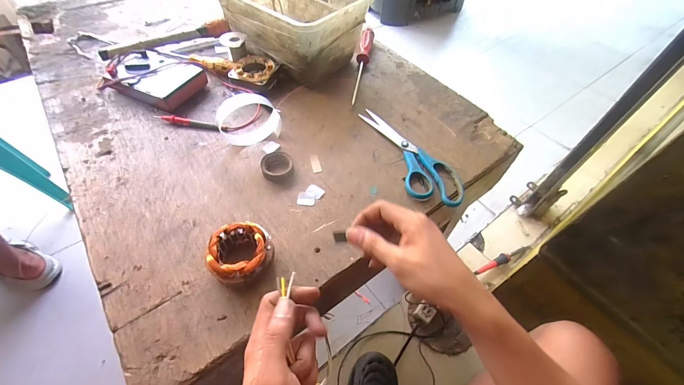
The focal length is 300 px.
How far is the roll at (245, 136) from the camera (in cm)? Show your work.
Opposite edges: (214, 120), (281, 120)
Physical size parallel to the image plane ≈ 10.5 cm
Size in pixels = 281 - 214 = 67 px
Depth = focal length × physical size / size in pixels = 300 × 10.5 / 67 = 47.0 cm
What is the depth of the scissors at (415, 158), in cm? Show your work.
Opposite edges: (358, 115), (464, 190)
Physical size parallel to the image plane ≈ 20.7 cm
Size in pixels = √((464 - 358)² + (190 - 115)²) = 130 px
Depth = focal length × physical size / size in pixels = 300 × 20.7 / 130 = 47.8 cm
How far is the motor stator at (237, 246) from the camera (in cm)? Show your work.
Opposite edges: (205, 253), (274, 253)
Physical size parallel to the image plane ≈ 8.1 cm
Size in pixels = 274 - 205 = 69 px
Depth = focal length × physical size / size in pixels = 300 × 8.1 / 69 = 35.2 cm
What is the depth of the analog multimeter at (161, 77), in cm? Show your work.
Opposite edges: (105, 67), (193, 96)
Physical size parallel to the image plane ≈ 16.6 cm
Size in pixels = √((193 - 105)² + (96 - 67)²) = 93 px
Depth = focal length × physical size / size in pixels = 300 × 16.6 / 93 = 53.5 cm
